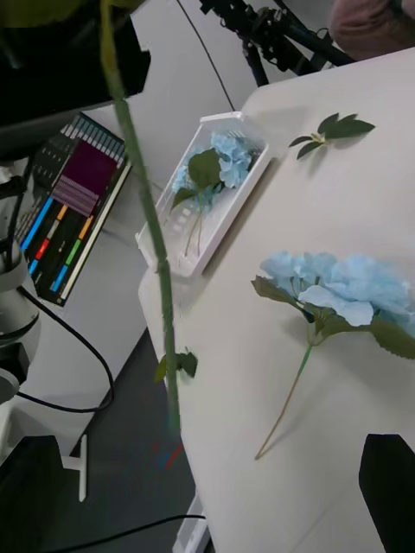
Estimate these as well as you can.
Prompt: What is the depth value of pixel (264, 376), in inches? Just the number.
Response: 19.2

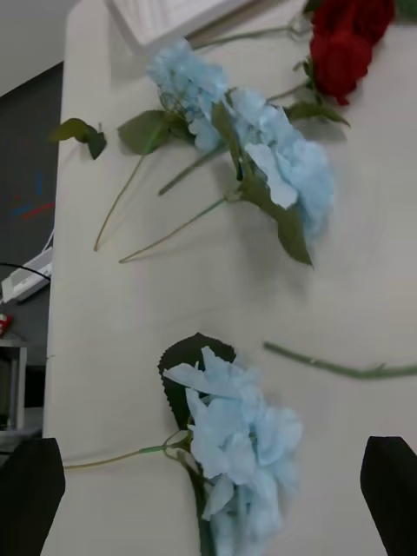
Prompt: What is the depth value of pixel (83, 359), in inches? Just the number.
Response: 17.0

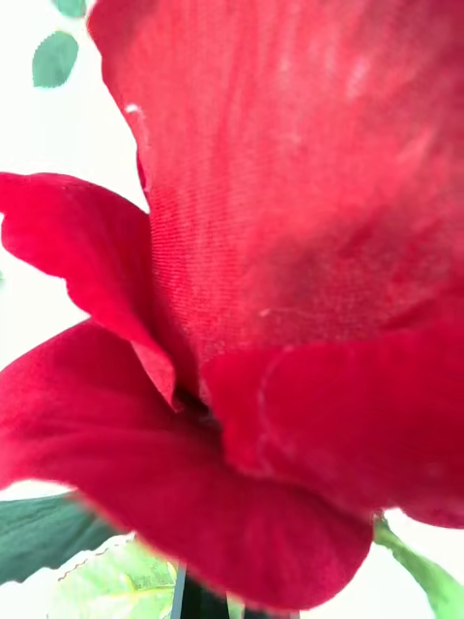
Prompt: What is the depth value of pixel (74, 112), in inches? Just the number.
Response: 11.0

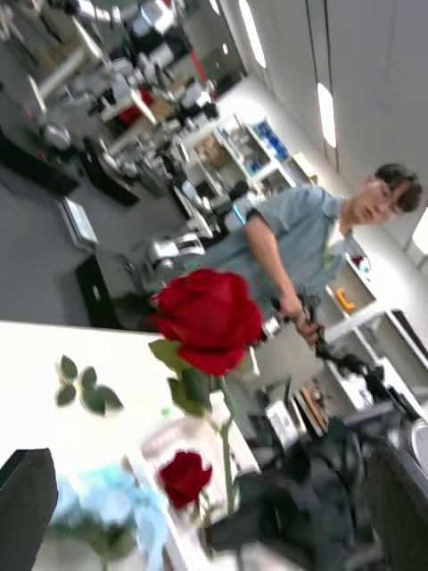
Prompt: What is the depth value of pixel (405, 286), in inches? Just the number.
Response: 201.6

